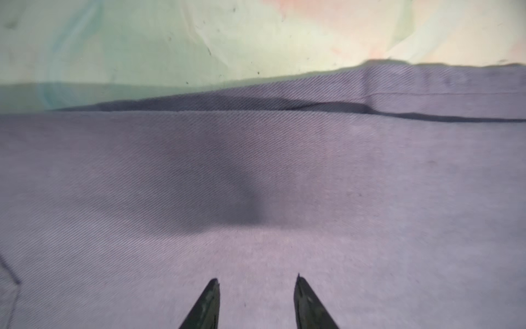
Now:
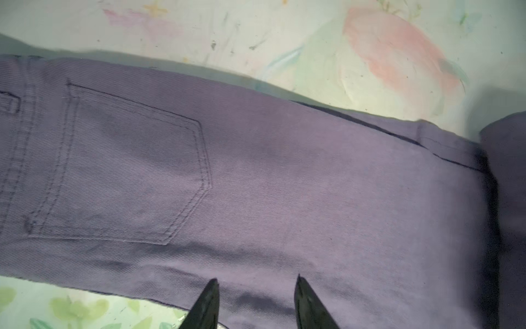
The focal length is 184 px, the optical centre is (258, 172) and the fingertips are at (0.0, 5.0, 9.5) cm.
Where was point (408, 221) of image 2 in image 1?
[371, 249]
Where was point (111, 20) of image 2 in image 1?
out of view
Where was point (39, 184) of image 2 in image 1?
out of view
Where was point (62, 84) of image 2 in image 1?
out of view
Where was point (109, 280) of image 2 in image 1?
out of view
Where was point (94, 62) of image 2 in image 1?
out of view
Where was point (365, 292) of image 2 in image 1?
out of view
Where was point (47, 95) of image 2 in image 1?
out of view
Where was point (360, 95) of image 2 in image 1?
[240, 48]
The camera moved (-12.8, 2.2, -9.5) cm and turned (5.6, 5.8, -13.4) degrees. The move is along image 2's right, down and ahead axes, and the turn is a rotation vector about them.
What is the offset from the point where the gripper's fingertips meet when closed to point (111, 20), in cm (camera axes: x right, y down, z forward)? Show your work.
Match in image 1: out of view, so can't triangulate
Depth by eye: about 18.2 cm
Right of the camera: about -14.5 cm
Down from the camera: about -14.1 cm
From the fingertips = (right, down, depth) - fingertips = (-14.5, -14.1, 18.2) - (0.0, 5.0, 9.5) = (-14.5, -19.1, 8.7) cm
Between the fingers? no
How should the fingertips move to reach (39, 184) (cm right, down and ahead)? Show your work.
Match in image 1: out of view, so can't triangulate
Depth by eye: about 16.4 cm
Right of the camera: about -19.5 cm
Down from the camera: about 0.9 cm
From the fingertips = (right, down, depth) - fingertips = (-19.5, 0.9, 16.4) - (0.0, 5.0, 9.5) = (-19.5, -4.1, 6.9) cm
Between the fingers? no
